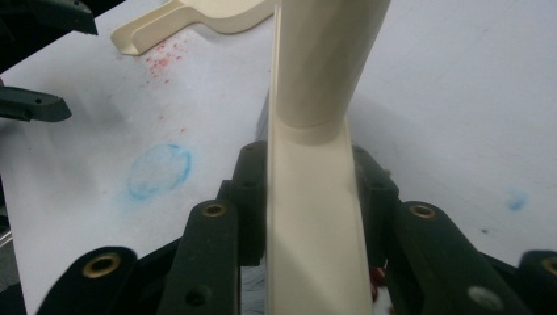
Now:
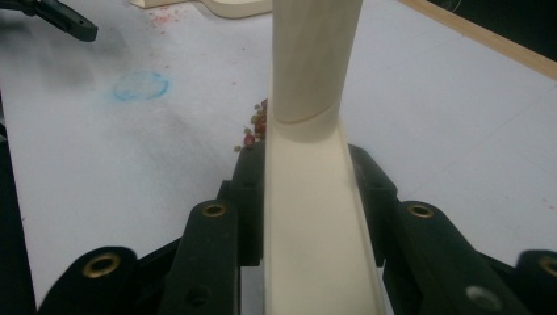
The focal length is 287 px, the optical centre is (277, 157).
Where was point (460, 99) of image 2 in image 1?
out of view
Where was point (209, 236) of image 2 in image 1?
on the gripper
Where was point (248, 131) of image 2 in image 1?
hidden
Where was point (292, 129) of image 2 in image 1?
moved
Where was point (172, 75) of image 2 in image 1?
[192, 141]
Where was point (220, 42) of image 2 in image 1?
[237, 71]
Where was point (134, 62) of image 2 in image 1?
[143, 135]
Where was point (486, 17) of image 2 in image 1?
out of view
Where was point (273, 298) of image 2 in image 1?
moved
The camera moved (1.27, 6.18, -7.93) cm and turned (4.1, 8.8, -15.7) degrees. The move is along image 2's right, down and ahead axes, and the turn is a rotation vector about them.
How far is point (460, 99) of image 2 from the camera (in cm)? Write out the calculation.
Match in image 1: out of view, so can't triangulate
Depth by eye ≈ 28.5 cm
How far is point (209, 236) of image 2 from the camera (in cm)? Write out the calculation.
Match in image 1: it moves with the camera, so can't triangulate
Depth by eye ≈ 6.3 cm
